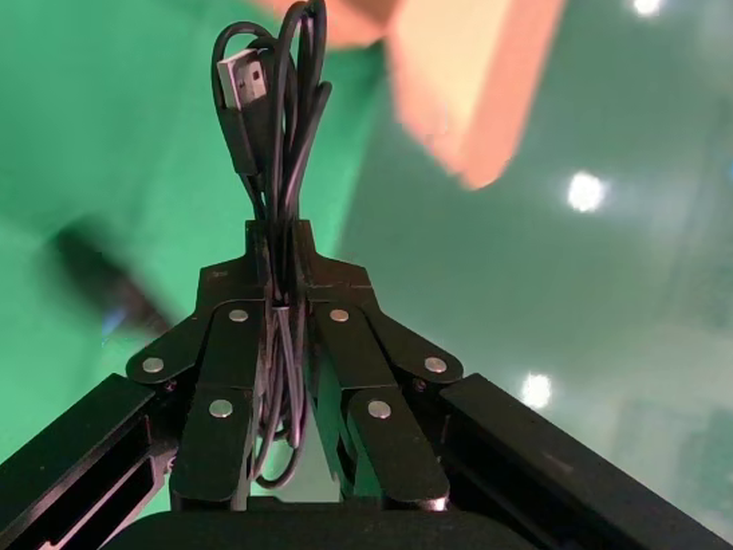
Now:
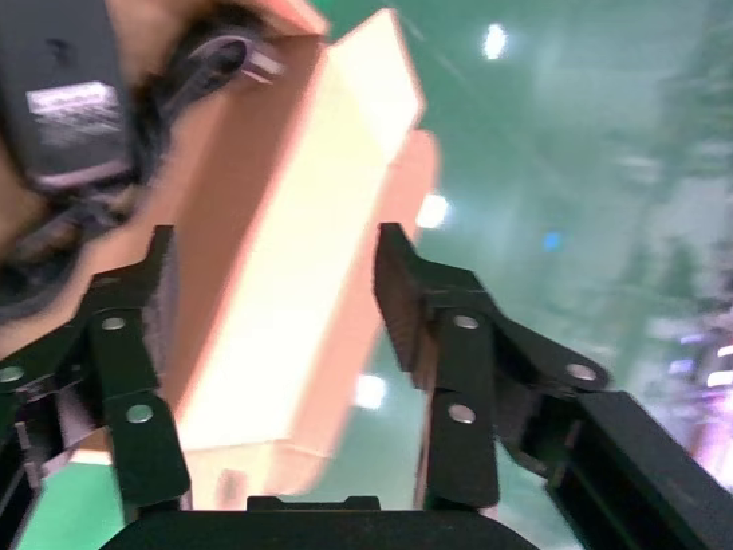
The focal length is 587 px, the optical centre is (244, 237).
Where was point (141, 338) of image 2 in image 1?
on the gripper
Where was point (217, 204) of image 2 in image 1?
out of view
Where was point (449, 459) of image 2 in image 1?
on the gripper
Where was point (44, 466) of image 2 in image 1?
on the gripper
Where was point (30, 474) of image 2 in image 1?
on the gripper
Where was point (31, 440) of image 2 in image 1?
on the gripper
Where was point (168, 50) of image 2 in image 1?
out of view
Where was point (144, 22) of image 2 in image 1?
out of view
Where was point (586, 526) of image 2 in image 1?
on the gripper
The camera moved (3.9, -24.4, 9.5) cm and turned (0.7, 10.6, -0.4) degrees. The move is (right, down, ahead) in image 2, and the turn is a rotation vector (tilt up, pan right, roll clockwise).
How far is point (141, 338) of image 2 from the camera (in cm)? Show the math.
Match in image 1: it moves with the camera, so can't triangulate
Estimated depth ≈ 11.1 cm
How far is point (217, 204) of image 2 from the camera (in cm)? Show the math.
Match in image 1: out of view, so can't triangulate
Estimated depth ≈ 31.3 cm
